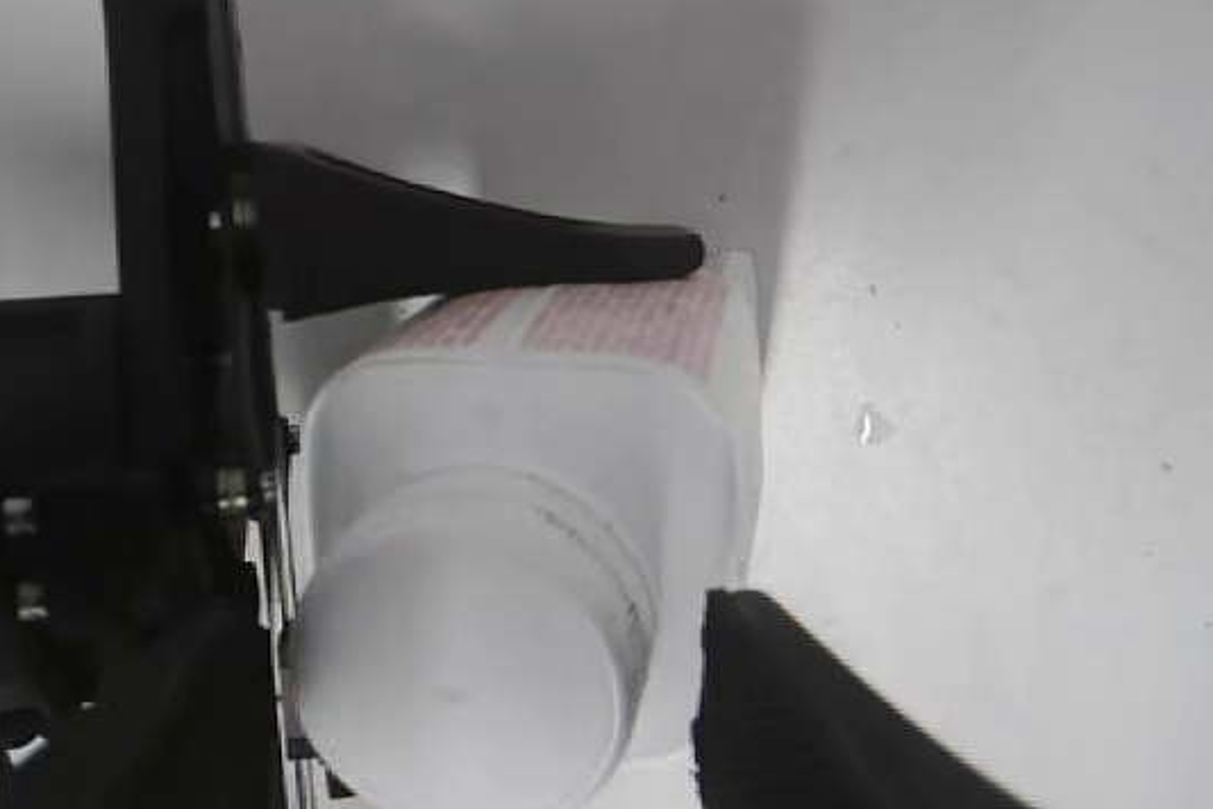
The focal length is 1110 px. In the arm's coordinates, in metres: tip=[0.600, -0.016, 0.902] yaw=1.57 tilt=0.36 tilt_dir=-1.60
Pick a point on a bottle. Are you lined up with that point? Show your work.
Bottle: pixel (532, 464)
Where the gripper would land: (480, 676)
Gap right in the picture: about 0.003 m
Gap up in the picture: about 0.023 m
Picture right, in the arm's axes = (cos(yaw), sin(yaw)) = (cos(1.57), sin(1.57)) = (0.001, 1.000)
Picture up, in the arm's axes = (-sin(yaw), cos(yaw)) = (-1.000, 0.001)
Move = gap right * picture right + gap up * picture up = 0.003 * (0.001, 1.000) + 0.023 * (-1.000, 0.001) = (-0.023, 0.003) m
Target = tip + move = (0.600, -0.016) + (-0.023, 0.003) = (0.577, -0.013) m
Distance to move = sqrt((-0.023)^2 + 0.003^2) = 0.023 m
Lined up (within 0.02 m)? 0.023 >= 0.02, so no
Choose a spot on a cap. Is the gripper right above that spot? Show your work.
Cap: pixel (466, 689)
Where the gripper would land: (480, 676)
Gap right in the picture: about 0.002 m
Gap up in the picture: about 0.006 m
Picture right, in the arm's axes = (cos(yaw), sin(yaw)) = (cos(1.57), sin(1.57)) = (0.001, 1.000)
Picture up, in the arm's axes = (-sin(yaw), cos(yaw)) = (-1.000, 0.001)
Move = gap right * picture right + gap up * picture up = 0.002 * (0.001, 1.000) + 0.006 * (-1.000, 0.001) = (-0.006, 0.002) m
Target = tip + move = (0.600, -0.016) + (-0.006, 0.002) = (0.594, -0.014) m
Distance to move = sqrt((-0.006)^2 + 0.002^2) = 0.006 m
Lined up (within 0.02 m)? 0.006 < 0.02, so yes
